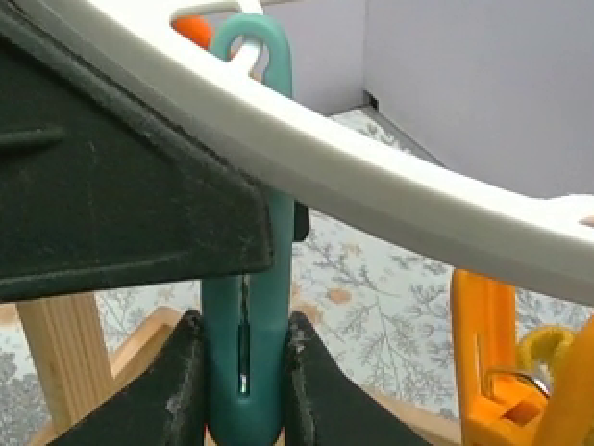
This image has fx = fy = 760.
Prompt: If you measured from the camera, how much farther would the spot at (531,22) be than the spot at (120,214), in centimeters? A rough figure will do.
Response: 60 cm.

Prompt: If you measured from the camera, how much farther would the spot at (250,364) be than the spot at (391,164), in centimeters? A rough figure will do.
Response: 2 cm.

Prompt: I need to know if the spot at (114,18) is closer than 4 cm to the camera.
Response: No.

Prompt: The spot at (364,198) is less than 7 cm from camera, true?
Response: No.

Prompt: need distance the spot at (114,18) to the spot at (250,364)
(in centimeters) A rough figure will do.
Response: 6 cm.

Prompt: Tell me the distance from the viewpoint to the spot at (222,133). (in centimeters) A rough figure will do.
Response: 11 cm.

